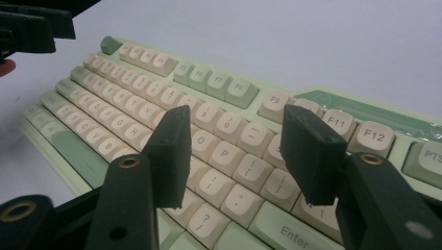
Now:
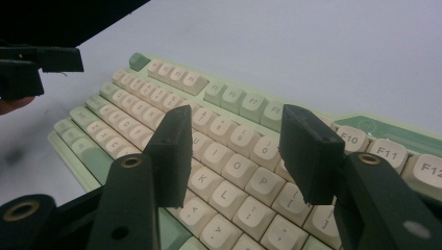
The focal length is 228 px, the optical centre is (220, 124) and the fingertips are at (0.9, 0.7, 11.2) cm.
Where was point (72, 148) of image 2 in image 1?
[41, 132]
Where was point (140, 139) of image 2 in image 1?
[109, 120]
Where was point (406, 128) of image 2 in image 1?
[357, 100]
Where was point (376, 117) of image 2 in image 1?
[331, 90]
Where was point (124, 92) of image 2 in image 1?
[95, 75]
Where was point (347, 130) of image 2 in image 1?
[303, 103]
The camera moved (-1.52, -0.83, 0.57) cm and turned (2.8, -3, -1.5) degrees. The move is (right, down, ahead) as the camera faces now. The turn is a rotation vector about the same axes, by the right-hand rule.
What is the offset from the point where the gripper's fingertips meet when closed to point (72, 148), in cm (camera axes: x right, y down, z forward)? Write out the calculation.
In image 1: (41, 132)
Lens distortion: small, but the shift is too small to rely on once the turn is undone
Estimated depth ≈ 19.7 cm
Right of the camera ≈ -13.0 cm
Down from the camera ≈ 2.1 cm
From the fingertips = (right, down, depth) - fingertips = (-13.0, 2.1, 19.7) - (0.9, 0.7, 11.2) = (-13.9, 1.4, 8.5) cm
Would the fingertips close on that exact spot? no
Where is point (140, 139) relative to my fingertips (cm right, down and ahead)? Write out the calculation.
In image 1: (109, 120)
Lens distortion: small
Without the rotation = (109, 120) rotated by (-2.8, 3, 1.5) degrees = (123, 128)
Parallax in x = 123 - 140 = -17 px
Pixels from centre = 123 - 220 = -97 px
Depth = (focal length × move right - pixels from centre × move ahead) / parallax = (228 × (-1.52) - (-97) × 0.57) / (-17) = (-346.56 - (-55.29)) / (-17) = -291.27 / (-17) = 17.1 cm
Right of the camera = (x - centre x) × depth / focal length = (140 - 220) × 17.1 / 228 = -6.0 cm
Down from the camera = (y - centre y) × depth / focal length = (139 - 124) × 17.1 / 228 = 1.1 cm
From the fingertips = (right, down, depth) - fingertips = (-6.0, 1.1, 17.1) - (0.9, 0.7, 11.2) = (-6.9, 0.4, 5.9) cm
Would the fingertips close on that exact spot? no
